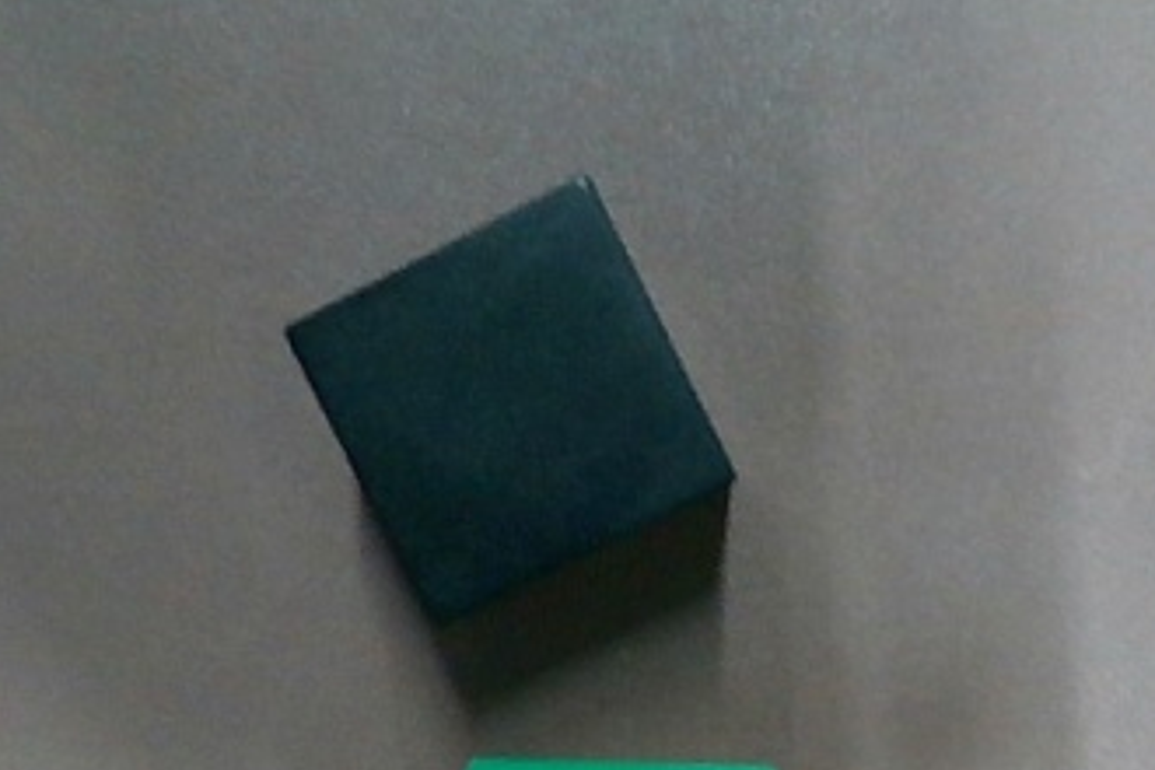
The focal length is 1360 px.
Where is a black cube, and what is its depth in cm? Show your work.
Pixel: (523, 425)
Endpoints: (373, 514), (678, 365)
Span in the image = √((678 - 373)² + (514 - 365)²) = 339 px
True span ≈ 3.4 cm
Distance from the camera = focal length · true span / span in the image = 1360 · 3.4 / 339 = 13.6 cm
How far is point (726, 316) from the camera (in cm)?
16.9
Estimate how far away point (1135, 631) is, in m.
0.17
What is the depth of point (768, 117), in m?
0.17
